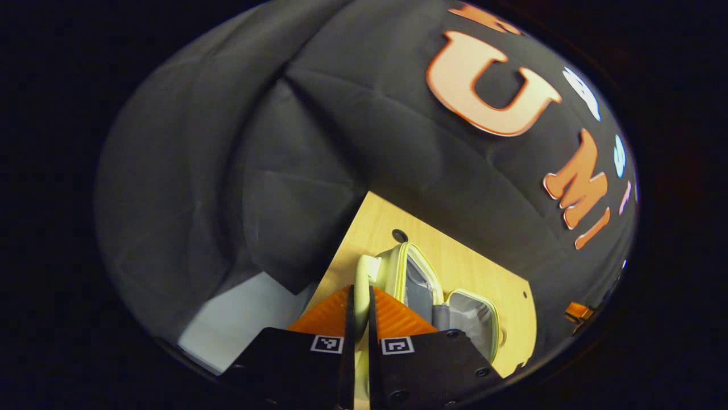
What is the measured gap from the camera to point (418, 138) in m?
0.419

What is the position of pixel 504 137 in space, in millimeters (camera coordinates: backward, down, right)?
(-332, -209, 370)

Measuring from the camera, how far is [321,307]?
0.107 meters

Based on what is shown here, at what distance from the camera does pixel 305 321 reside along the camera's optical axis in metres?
0.087

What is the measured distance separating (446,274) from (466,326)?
20.7 centimetres

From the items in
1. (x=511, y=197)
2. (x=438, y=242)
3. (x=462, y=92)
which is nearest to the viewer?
(x=462, y=92)

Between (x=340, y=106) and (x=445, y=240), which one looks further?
(x=445, y=240)

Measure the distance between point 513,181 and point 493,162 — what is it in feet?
0.308

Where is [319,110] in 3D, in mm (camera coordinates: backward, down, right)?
(-422, -302, -119)

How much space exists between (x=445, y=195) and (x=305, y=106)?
0.503 meters

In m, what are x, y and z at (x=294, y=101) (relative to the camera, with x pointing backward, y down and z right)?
(-0.393, -0.334, -0.188)

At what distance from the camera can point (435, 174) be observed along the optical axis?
0.479 metres

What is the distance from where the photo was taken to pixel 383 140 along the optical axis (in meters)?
0.452

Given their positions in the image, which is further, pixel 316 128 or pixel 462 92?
pixel 316 128

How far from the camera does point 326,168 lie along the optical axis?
1.792ft

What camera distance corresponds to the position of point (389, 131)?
0.427m

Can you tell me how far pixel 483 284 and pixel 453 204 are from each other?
0.381 meters

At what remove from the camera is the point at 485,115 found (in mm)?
322

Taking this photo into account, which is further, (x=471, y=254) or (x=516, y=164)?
(x=471, y=254)

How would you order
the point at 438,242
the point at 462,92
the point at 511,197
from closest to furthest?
the point at 462,92 → the point at 511,197 → the point at 438,242

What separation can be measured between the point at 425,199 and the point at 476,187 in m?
0.170

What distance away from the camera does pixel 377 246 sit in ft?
1.504

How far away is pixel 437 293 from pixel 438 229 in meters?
0.336
